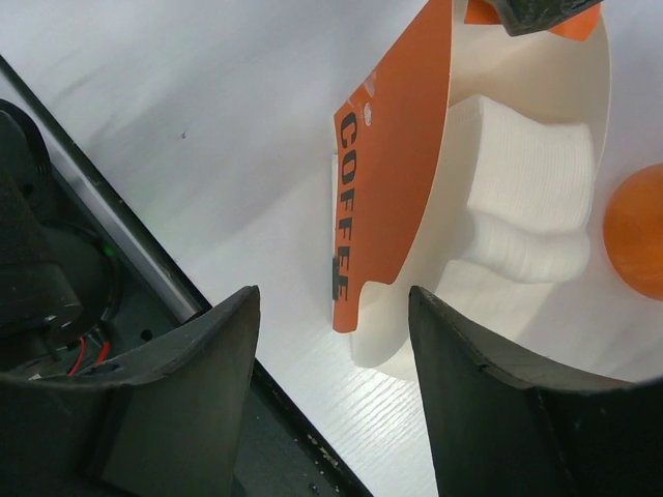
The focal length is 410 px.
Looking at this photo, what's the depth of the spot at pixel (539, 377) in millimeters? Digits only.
68
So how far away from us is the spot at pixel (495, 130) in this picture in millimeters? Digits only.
137
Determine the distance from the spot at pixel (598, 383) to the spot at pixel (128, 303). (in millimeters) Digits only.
220
